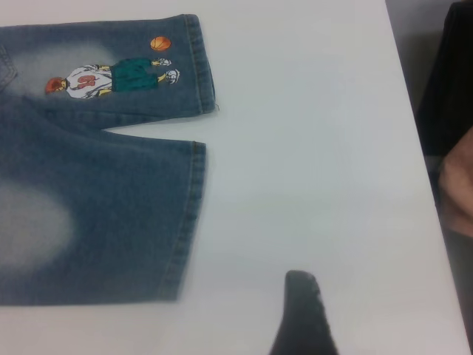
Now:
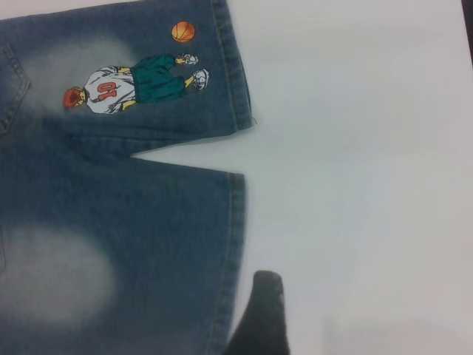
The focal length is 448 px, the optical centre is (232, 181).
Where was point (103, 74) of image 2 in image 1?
[84, 69]
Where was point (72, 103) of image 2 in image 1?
[53, 88]
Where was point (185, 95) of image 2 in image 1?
[157, 86]
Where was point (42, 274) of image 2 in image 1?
[0, 224]
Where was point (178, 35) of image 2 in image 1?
[156, 46]
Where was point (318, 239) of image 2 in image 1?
[270, 197]
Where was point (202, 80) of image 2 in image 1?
[173, 76]
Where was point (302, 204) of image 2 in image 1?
[257, 170]
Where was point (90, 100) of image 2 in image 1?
[70, 88]
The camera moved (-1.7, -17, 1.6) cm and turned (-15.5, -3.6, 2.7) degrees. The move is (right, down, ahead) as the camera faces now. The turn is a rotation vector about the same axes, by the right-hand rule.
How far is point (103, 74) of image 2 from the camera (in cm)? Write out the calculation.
In image 1: (84, 69)
Lens distortion: small
Corrected for the turn = (84, 69) rotated by (15.5, 3.6, -2.7) degrees = (92, -61)
Shift in y = -61 - 74 = -135 px
Pixels from centre = -61 - 181 = -242 px
Depth = (focal length * move down - pixels from centre * move ahead) / shift = (448 * (-17) - (-242) * 1.6) / (-135) = (-7616 - (-387.2)) / (-135) = -7228.8 / (-135) = 53.5 cm
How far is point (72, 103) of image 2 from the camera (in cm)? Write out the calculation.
In image 1: (53, 88)
Lens distortion: small
Corrected for the turn = (53, 88) rotated by (15.5, 3.6, -2.7) degrees = (62, -36)
Shift in y = -36 - 103 = -139 px
Pixels from centre = -36 - 181 = -217 px
Depth = (focal length * move down - pixels from centre * move ahead) / shift = (448 * (-17) - (-217) * 1.6) / (-139) = (-7616 - (-347.2)) / (-139) = -7268.8 / (-139) = 52.3 cm
